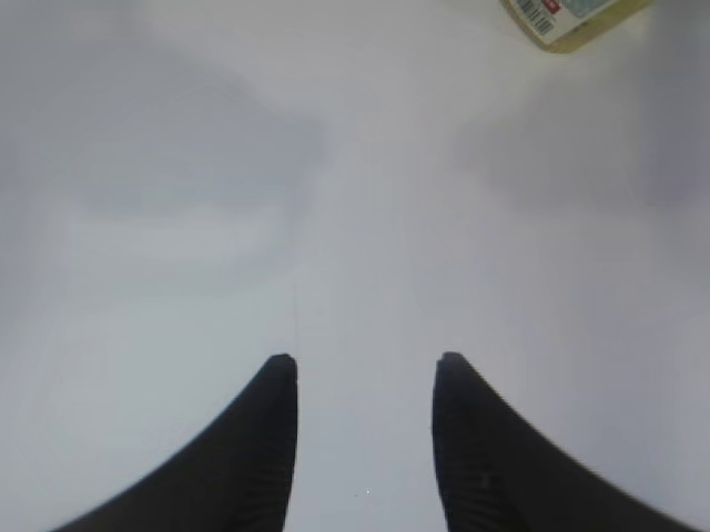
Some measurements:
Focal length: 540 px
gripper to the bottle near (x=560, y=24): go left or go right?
Hmm, right.
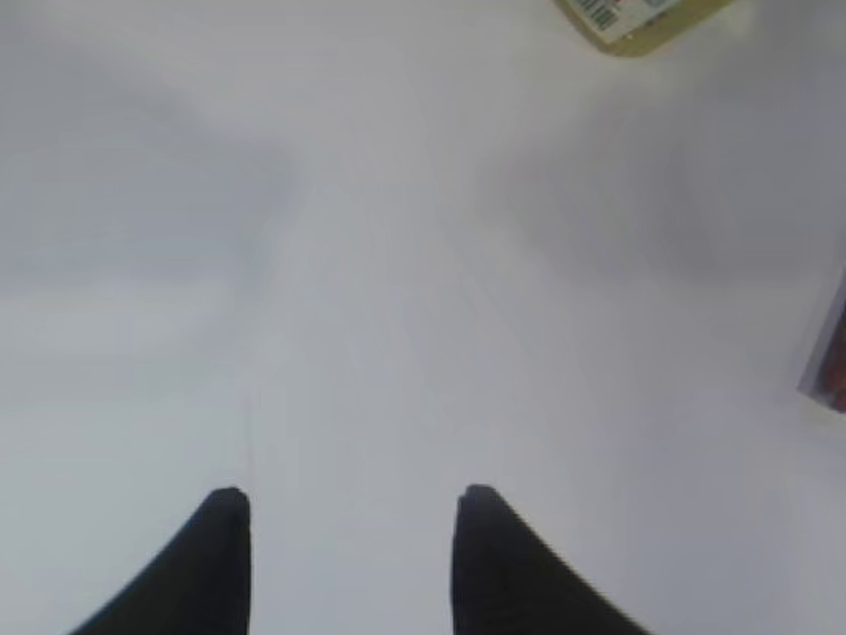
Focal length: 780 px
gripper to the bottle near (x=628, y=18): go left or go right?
Hmm, right.
